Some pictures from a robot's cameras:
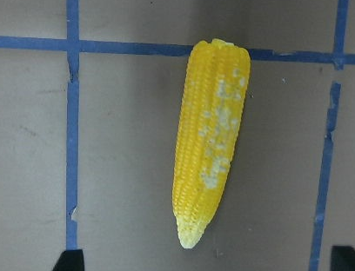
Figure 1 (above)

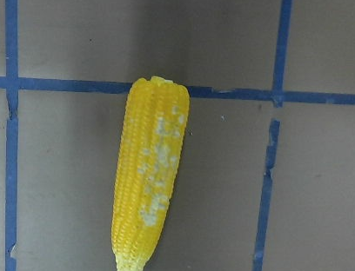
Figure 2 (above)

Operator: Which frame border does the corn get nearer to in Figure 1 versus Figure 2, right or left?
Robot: right
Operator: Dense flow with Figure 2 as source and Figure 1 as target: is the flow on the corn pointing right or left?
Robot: right
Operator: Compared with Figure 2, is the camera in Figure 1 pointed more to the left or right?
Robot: left
